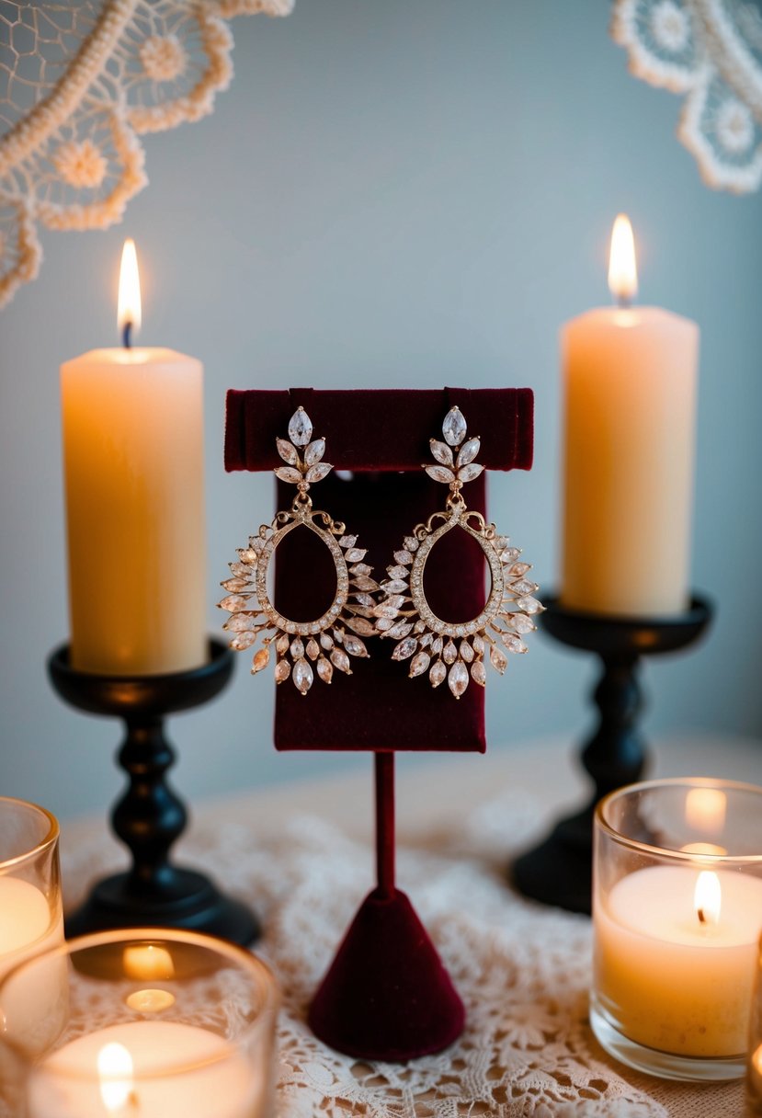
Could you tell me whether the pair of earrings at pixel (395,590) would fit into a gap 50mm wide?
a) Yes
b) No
b
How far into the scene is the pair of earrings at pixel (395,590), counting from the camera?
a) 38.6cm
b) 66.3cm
a
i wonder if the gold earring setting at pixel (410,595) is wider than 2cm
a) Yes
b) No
a
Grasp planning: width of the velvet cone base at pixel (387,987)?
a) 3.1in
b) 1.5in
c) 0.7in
b
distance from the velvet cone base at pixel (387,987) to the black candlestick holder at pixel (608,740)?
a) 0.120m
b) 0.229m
a
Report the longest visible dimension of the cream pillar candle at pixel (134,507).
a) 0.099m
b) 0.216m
a
